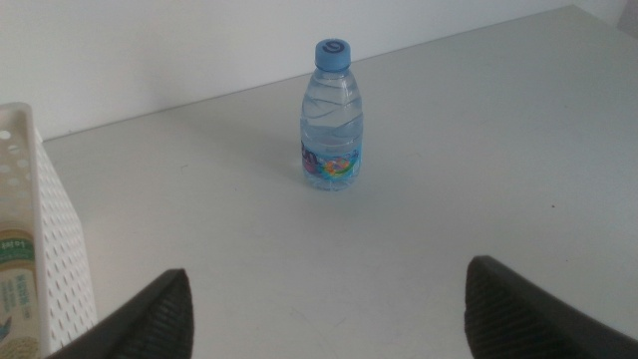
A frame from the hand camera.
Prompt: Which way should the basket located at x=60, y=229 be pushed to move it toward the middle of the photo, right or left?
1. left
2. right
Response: 2

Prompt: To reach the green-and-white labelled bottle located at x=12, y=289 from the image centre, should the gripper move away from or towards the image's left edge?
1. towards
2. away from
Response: 1

